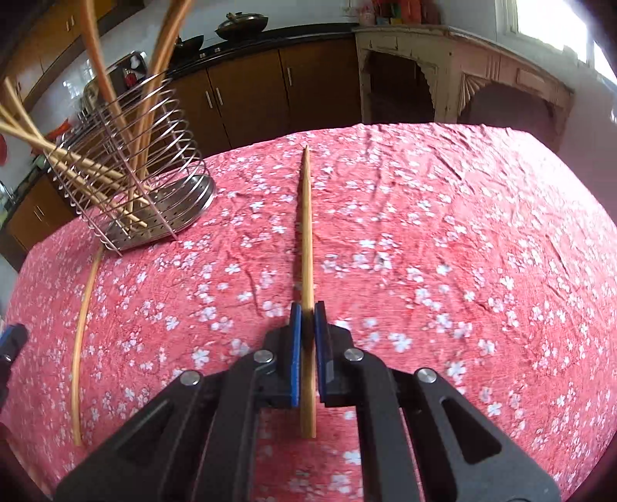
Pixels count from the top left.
Operator: The spot at (225, 211) is further than the spot at (364, 338) by how much? Tell me briefly.
Robot: I'd say 8.0 centimetres.
Operator: depth of the spot at (267, 185)
Tell me briefly.
Robot: Roughly 21.6 centimetres.
Operator: How far away from the viewer does the spot at (472, 395) sit? Tell me briefly.
Robot: Estimated at 8.6 centimetres.
Operator: Could you work out the distance between the spot at (395, 58) and the spot at (273, 194)? Tell me briefly.
Robot: Roughly 110.7 centimetres.
